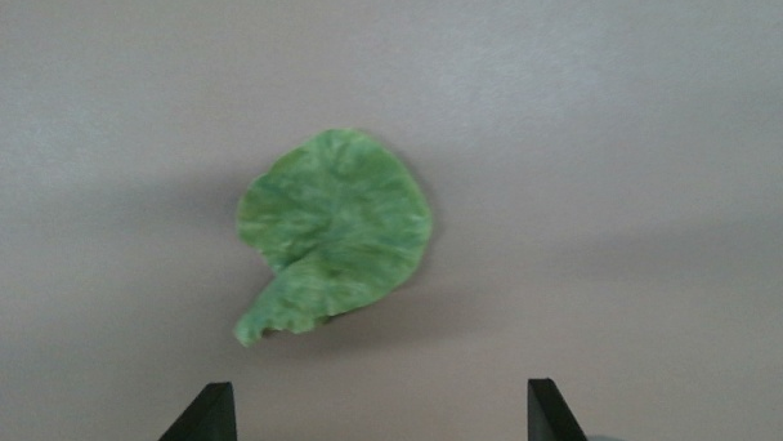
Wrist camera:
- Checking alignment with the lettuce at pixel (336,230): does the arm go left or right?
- Left.
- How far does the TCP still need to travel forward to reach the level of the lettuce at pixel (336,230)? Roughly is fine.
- Approx. 14 cm.
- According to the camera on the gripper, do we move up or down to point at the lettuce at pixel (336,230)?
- Up.
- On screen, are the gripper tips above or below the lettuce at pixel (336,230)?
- Below.
